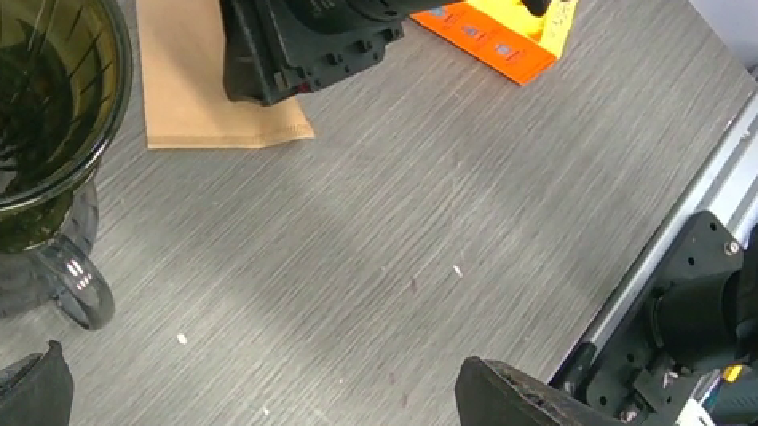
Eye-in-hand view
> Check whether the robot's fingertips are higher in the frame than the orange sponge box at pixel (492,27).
no
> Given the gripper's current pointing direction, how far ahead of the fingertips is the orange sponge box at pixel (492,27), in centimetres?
34.4
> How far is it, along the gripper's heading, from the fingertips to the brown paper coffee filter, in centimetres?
25.7
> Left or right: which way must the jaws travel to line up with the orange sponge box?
right
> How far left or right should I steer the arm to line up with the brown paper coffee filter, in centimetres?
4.8 to the left
